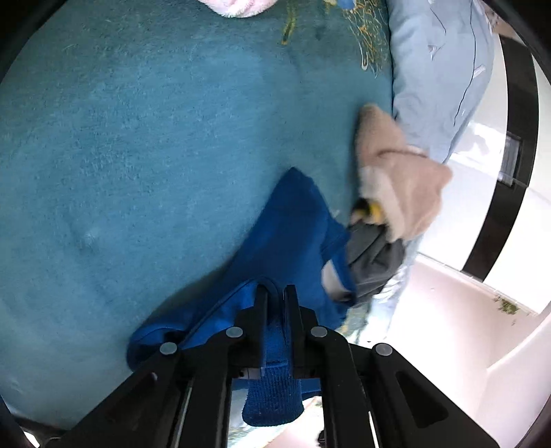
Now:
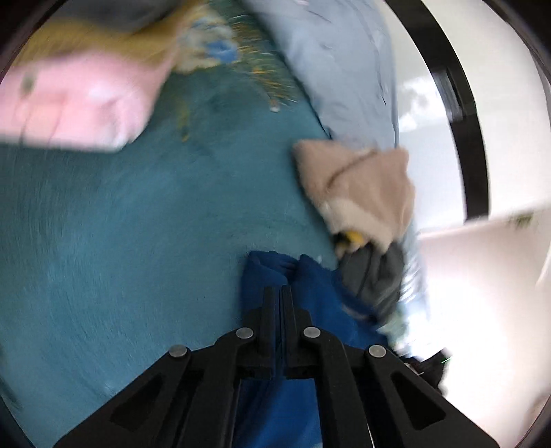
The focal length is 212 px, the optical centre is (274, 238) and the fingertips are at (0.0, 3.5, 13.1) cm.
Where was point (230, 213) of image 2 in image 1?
[293, 124]
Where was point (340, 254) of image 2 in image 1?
[354, 219]
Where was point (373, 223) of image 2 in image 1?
[395, 210]
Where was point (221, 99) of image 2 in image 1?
[326, 32]
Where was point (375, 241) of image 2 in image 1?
[389, 226]
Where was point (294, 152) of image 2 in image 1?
[363, 110]
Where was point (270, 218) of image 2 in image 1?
[318, 149]
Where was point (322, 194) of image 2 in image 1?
[370, 157]
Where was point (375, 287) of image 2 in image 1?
[367, 266]
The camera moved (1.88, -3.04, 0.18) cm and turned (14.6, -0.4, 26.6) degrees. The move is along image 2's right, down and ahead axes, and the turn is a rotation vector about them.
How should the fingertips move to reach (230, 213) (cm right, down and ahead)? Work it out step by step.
In image 1: (293, 124)
Lens distortion: too large to triangulate
Depth ≈ 18.5 cm
Right of the camera = (x - centre x) * depth / focal length = (230 - 274) * 18.5 / 212 = -3.8 cm
Down from the camera = (y - centre y) * depth / focal length = (213 - 238) * 18.5 / 212 = -2.2 cm
Offset = (right, down, depth) - fingertips = (-3.8, -2.2, 18.5) - (0.0, 3.5, 13.1) = (-3.8, -5.7, 5.4) cm
Between the fingers? no
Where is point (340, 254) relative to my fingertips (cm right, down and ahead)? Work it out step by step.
In image 1: (354, 219)
Lens distortion: too large to triangulate
Depth ≈ 32.2 cm
Right of the camera ≈ 10.4 cm
Down from the camera ≈ 2.5 cm
Offset = (right, down, depth) - fingertips = (10.4, 2.5, 32.2) - (0.0, 3.5, 13.1) = (10.4, -1.0, 19.1) cm
Between the fingers? no
